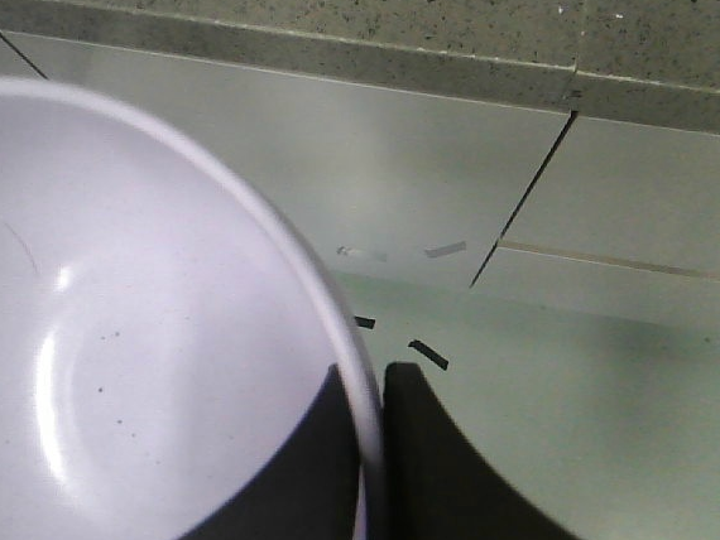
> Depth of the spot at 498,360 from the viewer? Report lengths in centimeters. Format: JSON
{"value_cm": 114.0}
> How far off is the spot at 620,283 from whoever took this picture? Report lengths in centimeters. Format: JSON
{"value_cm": 85.7}
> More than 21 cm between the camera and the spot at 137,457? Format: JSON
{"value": false}
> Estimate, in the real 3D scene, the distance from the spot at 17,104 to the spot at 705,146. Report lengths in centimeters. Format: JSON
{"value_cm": 42.5}
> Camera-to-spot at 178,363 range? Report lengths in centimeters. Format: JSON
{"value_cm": 15.8}
